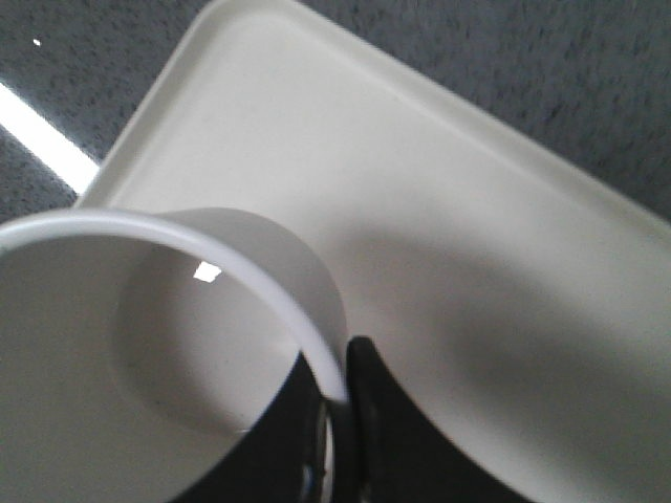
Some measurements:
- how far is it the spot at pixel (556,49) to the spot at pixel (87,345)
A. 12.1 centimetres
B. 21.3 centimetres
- B.
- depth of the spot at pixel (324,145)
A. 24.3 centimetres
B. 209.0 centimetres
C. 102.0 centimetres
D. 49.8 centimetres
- A.
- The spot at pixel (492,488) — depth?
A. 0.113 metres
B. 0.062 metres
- B.
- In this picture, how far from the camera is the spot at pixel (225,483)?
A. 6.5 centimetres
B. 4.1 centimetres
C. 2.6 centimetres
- A.
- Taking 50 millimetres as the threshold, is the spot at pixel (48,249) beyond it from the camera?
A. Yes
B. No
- A.
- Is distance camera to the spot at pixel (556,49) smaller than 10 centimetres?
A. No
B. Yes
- A.
